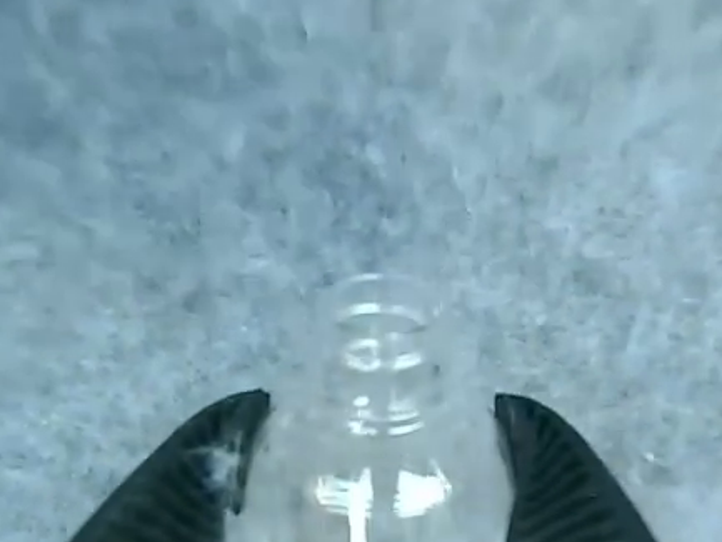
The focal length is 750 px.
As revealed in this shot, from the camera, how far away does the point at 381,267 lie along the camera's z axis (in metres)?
0.148

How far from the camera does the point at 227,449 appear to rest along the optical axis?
4.15 inches

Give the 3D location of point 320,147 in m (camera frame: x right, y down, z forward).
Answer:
(-0.007, -0.023, 0.139)

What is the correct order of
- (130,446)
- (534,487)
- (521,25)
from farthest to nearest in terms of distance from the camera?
1. (130,446)
2. (521,25)
3. (534,487)

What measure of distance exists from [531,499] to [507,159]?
66 mm

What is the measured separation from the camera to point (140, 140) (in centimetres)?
14.2

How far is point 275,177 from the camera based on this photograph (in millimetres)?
143

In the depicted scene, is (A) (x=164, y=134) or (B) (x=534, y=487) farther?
(A) (x=164, y=134)

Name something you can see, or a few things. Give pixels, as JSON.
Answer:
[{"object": "uncapped bottle", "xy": [382, 512]}]

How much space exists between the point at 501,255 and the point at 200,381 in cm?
6.9

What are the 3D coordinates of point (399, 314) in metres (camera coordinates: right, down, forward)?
(0.008, 0.009, 0.149)

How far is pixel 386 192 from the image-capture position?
0.142 m

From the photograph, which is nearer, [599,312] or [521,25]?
[521,25]

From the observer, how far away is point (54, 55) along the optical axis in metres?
0.137

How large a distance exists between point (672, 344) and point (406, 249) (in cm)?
5.7

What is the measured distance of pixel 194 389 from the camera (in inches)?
6.47

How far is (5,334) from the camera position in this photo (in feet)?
0.532
